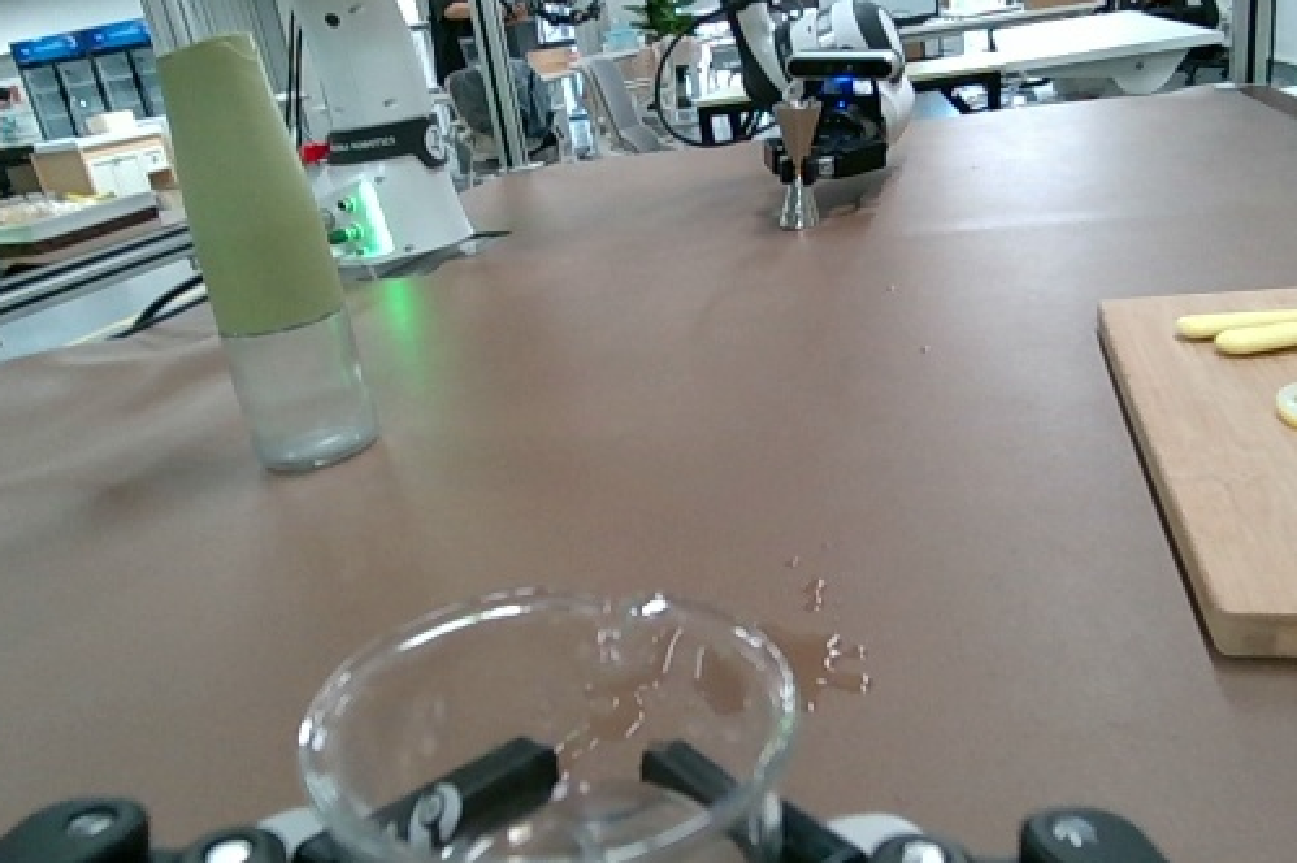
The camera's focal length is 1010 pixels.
**Question:** To list the cup ahead of the tall olive-green sleeved bottle near (x=253, y=222) when naming things across the image from one edge to the other, which edge, right or left, do you begin at?
**Answer:** Right.

**Question:** Someone ordered these by distance from the lens, farthest first: the tall olive-green sleeved bottle near (x=253, y=222), then the cup. Is that wrong or correct?
**Answer:** Correct.

**Question:** To place a cup beside the cup on the side away from the tall olive-green sleeved bottle near (x=253, y=222), should it go left or right of the cup in the image?
**Answer:** Right.

**Question:** If the image is read out row by row starting from the top, is the cup reached after the tall olive-green sleeved bottle near (x=253, y=222)?
**Answer:** Yes.

**Question:** If the gripper always grabs whichever remaining object is closest to the camera, would it grab the cup earlier than the tall olive-green sleeved bottle near (x=253, y=222)?
**Answer:** Yes.

